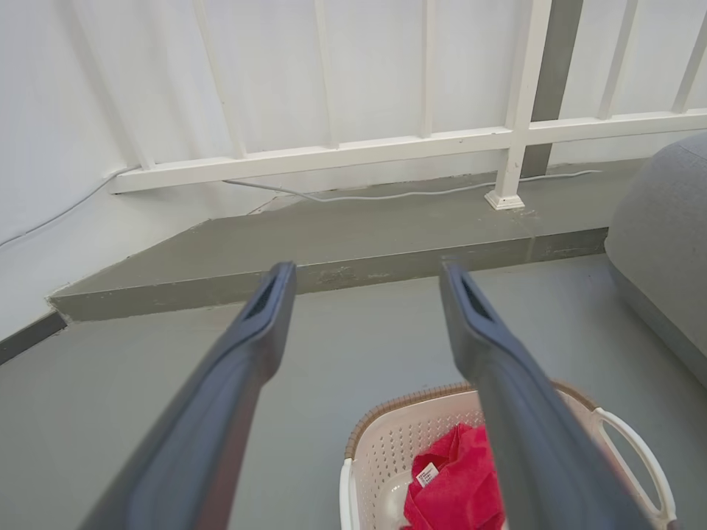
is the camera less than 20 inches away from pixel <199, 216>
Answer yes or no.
no
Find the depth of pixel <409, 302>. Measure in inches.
29.3 inches
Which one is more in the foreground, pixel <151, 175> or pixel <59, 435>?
pixel <59, 435>
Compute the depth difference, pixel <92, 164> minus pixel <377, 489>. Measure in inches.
9.2 inches
